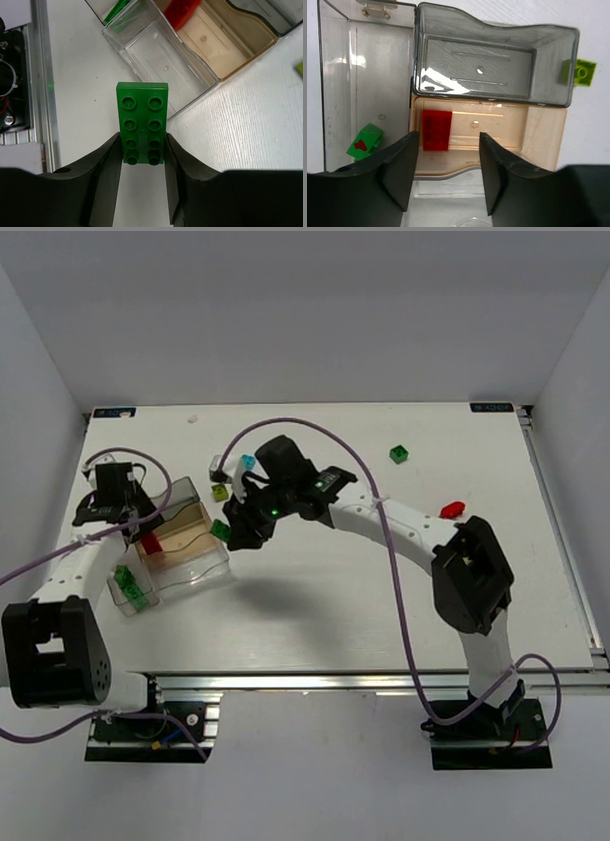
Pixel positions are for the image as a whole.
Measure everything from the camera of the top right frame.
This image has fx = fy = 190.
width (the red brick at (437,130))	3.3 centimeters.
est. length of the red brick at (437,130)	4.8 centimeters.
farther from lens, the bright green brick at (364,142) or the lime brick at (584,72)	The lime brick.
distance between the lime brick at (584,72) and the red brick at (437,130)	20.6 centimeters.
